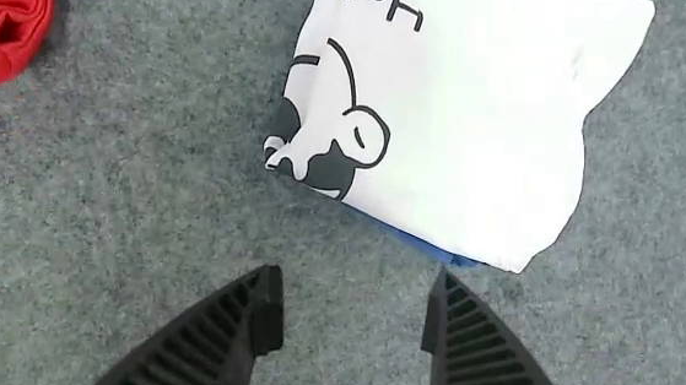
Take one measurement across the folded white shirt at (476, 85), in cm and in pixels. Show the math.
Actual span ≈ 14.0 cm
Edge pixels: (307, 16), (582, 129)
Apparent span = √((582 − 307)² + (129 − 16)²) = 297 px
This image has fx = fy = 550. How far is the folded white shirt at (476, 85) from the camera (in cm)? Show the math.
Depth = focal length × actual span / apparent span = 550 × 14.0 / 297 = 25.9 cm
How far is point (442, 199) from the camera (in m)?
0.252
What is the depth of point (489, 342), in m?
0.104
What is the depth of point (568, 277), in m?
0.322
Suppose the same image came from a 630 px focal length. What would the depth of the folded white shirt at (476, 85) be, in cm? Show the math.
Depth = focal length × actual span / apparent span = 630 × 14.0 / 297 = 29.7 cm
